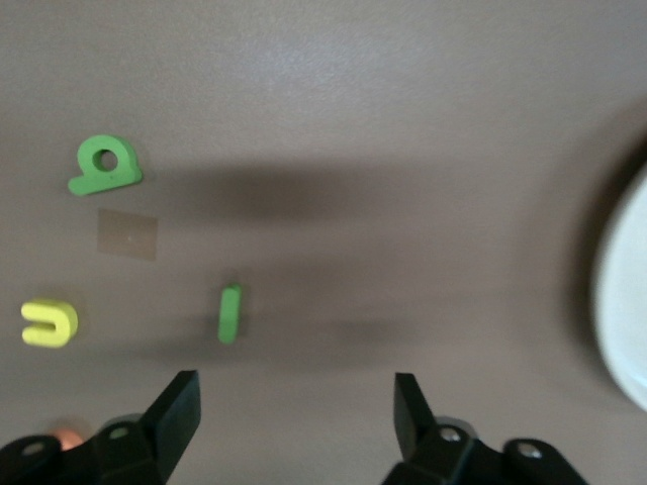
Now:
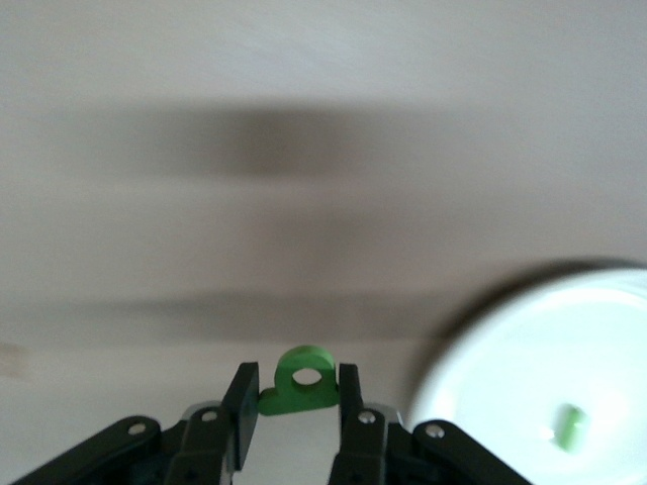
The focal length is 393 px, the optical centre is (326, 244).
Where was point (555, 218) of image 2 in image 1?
out of view
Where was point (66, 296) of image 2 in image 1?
[201, 150]
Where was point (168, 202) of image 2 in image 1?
[317, 27]
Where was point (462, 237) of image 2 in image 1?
[631, 51]
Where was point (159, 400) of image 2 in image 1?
[294, 278]
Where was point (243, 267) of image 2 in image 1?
[394, 102]
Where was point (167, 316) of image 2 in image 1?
[309, 169]
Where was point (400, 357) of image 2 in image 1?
[560, 206]
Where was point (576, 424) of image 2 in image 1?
out of view
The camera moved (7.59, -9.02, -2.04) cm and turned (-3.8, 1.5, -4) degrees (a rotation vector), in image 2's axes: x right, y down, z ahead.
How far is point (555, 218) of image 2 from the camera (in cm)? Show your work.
In image 1: out of view, so can't triangulate
Depth by eye: about 20.0 cm
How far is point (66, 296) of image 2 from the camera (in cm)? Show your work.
In image 1: (201, 150)
Lens distortion: small
With the camera's turn undone = (201, 150) rotated by (3.8, -1.5, 4) degrees = (195, 112)
Parallax in y = 112 - 296 = -184 px
Pixels from centre = 112 - 244 = -132 px
Depth = (focal length * move down - pixels from centre * move ahead) / parallax = (393 * (-9.02) - (-132) * (-2.04)) / (-184) = (-3544.86 - 269.28) / (-184) = -3814.14 / (-184) = 20.7 cm
